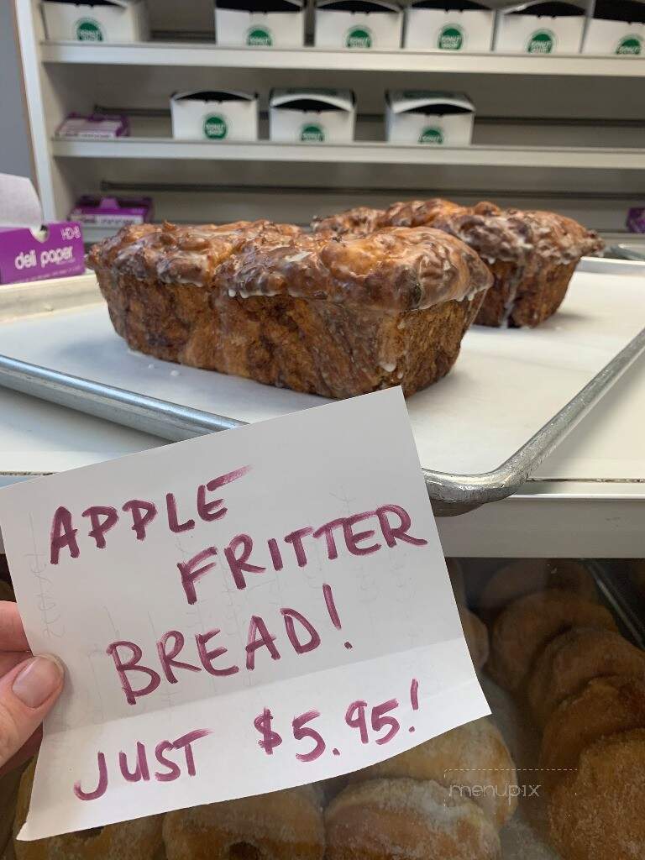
Q: Between the spot at [192, 654] and the purple deli paper box at [112, 211], which is at greater depth? Answer in JSON.
A: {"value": "purple deli paper box at [112, 211]"}
Q: Need to know the nearer one: the spot at [431, 663] or the cardboard box at [428, 117]. Answer in JSON.
A: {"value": "spot at [431, 663]"}
Q: Let me know the depth of the donut box with black lid at [312, 116]. Report lengths in meters. Round it. Answer in JSON.
A: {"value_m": 2.1}
Q: How far back from the lens is the spot at [637, 125] in meters? Round it. Answer in JSON.
A: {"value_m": 2.5}
Q: Now find how far the cardboard box at [428, 117] is from the purple deli paper box at [112, 211]. Report lengths in meters. Round it. Answer in JSON.
A: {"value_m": 0.8}
Q: Tell me the distance between the spot at [495, 669] and the donut box with black lid at [312, 116]. Report lengths in meters. Round it. Answer in JSON.
A: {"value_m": 1.6}
Q: Give me the range from the camera to the spot at [495, 669]. Report lengths in meters. Round it. Answer in JSON.
A: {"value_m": 0.9}
Q: Distance, the spot at [637, 125] to the spot at [431, 663] in meters? Round it. Answer in JSON.
A: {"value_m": 2.2}
